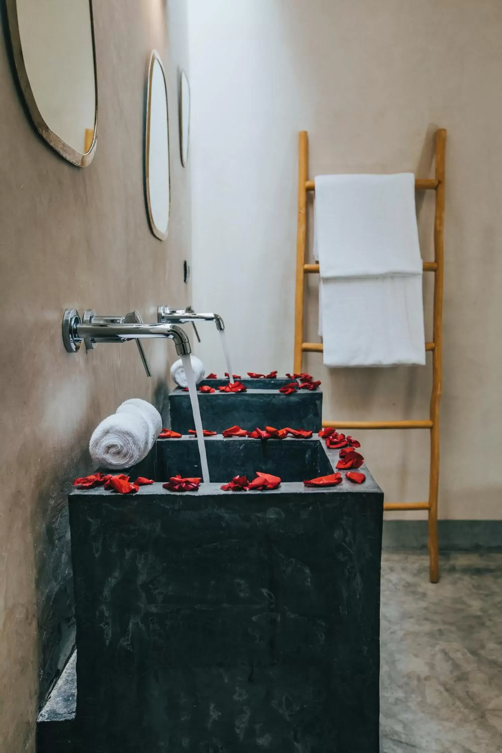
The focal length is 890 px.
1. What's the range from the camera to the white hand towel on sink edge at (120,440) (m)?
1.832 m, roughly.
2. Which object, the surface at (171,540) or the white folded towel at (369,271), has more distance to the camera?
The white folded towel at (369,271), I'd say.
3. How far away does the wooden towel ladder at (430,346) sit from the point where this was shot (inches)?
It's about 134.4 in away.
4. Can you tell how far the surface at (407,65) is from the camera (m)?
It's 3.433 m away.
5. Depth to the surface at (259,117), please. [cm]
349.2 cm.
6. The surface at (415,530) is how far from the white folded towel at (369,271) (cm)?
About 112.1 cm, straight-line.
